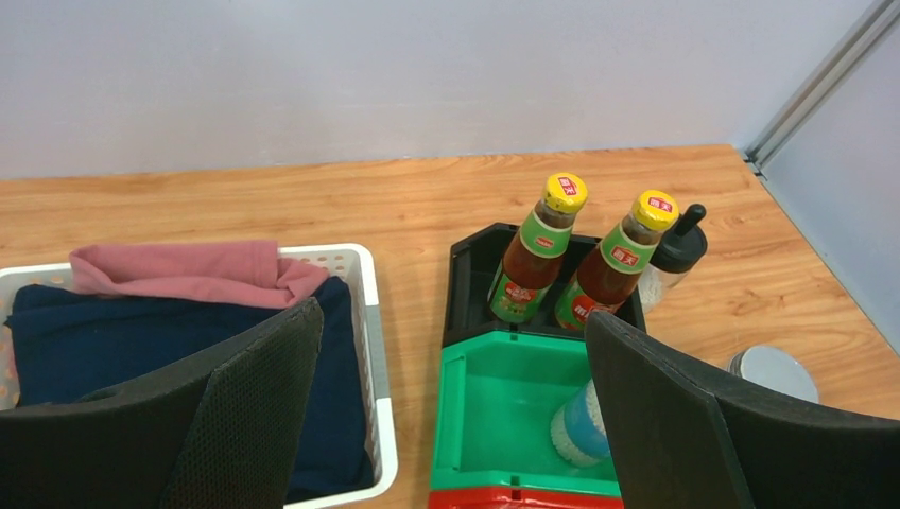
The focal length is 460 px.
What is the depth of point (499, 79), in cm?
53.6
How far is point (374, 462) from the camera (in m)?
0.35
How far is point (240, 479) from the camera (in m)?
0.09
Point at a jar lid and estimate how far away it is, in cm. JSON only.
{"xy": [763, 365], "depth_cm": 32.4}
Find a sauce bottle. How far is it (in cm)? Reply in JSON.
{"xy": [533, 257], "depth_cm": 38.2}
